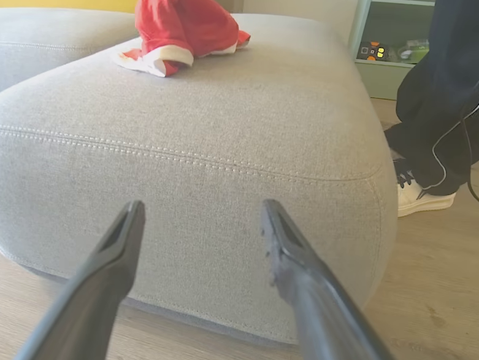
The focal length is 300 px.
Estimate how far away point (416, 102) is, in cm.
74.0
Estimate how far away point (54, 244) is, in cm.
40.5
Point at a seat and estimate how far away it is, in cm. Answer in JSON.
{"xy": [188, 114], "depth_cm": 35.7}
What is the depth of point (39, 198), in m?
0.368
